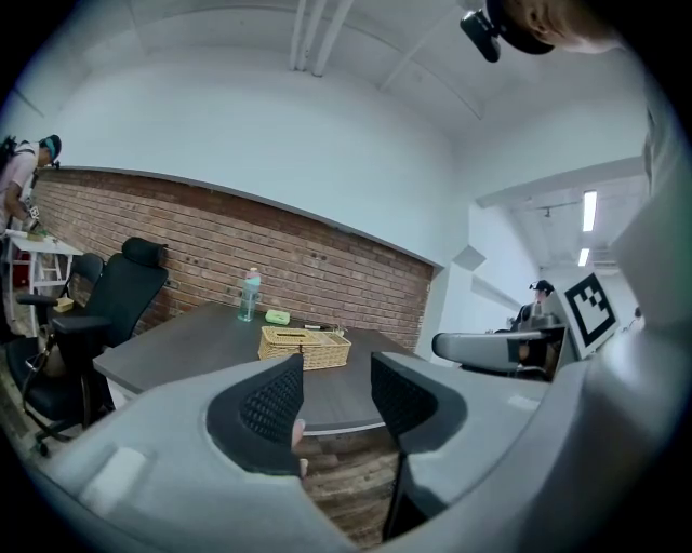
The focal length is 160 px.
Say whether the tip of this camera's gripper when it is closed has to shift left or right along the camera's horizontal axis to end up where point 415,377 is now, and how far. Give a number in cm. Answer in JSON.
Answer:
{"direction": "right", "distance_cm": 2.5}

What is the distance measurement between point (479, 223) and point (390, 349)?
146.9cm

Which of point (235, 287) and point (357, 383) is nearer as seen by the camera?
point (357, 383)

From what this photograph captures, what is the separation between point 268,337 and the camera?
44.2 cm

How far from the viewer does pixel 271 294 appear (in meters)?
0.997

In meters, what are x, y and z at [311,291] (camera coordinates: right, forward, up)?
(-0.220, 1.090, -0.111)

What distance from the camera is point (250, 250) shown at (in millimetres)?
943

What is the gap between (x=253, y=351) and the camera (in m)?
0.497

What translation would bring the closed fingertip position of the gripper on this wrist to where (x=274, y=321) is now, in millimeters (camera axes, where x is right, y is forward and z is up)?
(-397, 735, -206)

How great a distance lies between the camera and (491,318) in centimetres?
195.3

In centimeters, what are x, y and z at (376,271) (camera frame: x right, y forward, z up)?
(25.6, 126.7, 2.5)

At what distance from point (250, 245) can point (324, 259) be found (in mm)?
499

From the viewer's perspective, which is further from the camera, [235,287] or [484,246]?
[484,246]

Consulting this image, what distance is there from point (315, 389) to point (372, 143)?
157.0 cm

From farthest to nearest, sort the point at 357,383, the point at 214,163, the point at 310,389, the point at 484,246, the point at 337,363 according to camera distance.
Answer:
the point at 484,246, the point at 214,163, the point at 337,363, the point at 357,383, the point at 310,389

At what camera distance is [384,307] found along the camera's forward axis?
4.264 ft

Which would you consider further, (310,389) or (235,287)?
(235,287)

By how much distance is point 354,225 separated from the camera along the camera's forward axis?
41.01 inches

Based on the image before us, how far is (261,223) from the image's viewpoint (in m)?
0.960

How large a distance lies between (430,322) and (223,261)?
1.724 metres

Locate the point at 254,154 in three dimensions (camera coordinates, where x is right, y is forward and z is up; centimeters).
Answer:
(-55.3, 79.7, 74.2)

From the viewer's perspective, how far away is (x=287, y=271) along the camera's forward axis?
1029 millimetres

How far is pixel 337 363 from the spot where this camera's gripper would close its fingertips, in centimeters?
53.2

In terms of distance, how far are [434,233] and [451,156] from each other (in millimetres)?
1195

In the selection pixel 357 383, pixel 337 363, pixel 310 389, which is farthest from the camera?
pixel 337 363

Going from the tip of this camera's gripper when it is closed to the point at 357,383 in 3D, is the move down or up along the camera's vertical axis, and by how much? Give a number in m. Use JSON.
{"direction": "down", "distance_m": 0.303}

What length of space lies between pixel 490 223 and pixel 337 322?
2.435m
